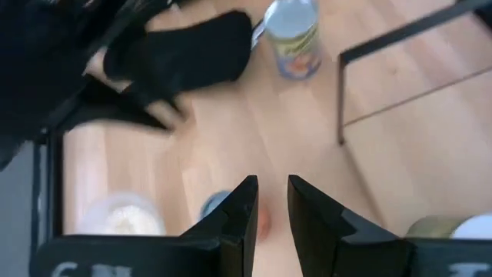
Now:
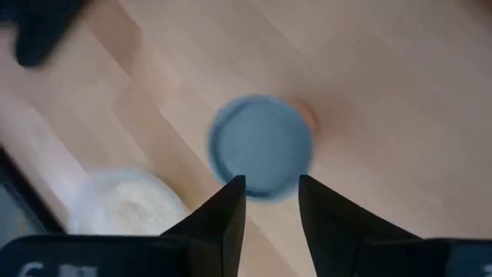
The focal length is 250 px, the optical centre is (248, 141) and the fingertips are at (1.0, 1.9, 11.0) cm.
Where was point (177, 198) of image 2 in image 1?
[163, 230]
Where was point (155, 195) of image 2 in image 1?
[149, 222]
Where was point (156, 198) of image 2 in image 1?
[148, 225]
